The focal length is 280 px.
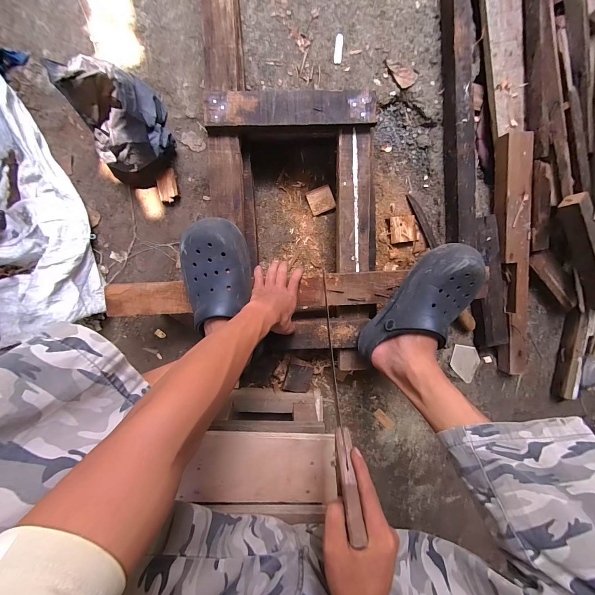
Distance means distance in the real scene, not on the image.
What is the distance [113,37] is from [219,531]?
927mm

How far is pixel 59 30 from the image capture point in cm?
59.6

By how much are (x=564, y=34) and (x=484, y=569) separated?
1.004 meters

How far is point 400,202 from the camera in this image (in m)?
0.679

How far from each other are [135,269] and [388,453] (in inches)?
31.43

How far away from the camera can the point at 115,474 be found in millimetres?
190

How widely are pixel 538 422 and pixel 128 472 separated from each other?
0.482 meters

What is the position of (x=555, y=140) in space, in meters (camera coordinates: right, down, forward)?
(0.578, -0.352, 0.625)

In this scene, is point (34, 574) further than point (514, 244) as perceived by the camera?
No

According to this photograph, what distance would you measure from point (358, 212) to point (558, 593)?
0.576 metres

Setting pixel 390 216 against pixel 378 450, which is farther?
pixel 378 450

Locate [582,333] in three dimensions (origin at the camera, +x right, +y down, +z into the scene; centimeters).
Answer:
(71.8, 9.1, 70.3)

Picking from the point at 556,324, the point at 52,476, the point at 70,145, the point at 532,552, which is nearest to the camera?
the point at 52,476

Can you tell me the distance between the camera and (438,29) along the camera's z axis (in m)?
0.637

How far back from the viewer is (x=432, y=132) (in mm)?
675

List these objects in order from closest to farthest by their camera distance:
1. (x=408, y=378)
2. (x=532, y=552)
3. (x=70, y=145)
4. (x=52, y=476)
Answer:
(x=52, y=476)
(x=532, y=552)
(x=408, y=378)
(x=70, y=145)

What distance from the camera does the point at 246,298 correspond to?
47.1cm

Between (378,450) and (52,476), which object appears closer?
(52,476)

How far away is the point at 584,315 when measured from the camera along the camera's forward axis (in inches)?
27.28

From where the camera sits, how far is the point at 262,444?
0.444 m

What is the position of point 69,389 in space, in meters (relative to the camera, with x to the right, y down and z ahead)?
(-0.196, 0.079, 0.239)

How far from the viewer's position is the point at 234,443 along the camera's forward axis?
446 mm

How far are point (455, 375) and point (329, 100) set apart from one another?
2.294ft
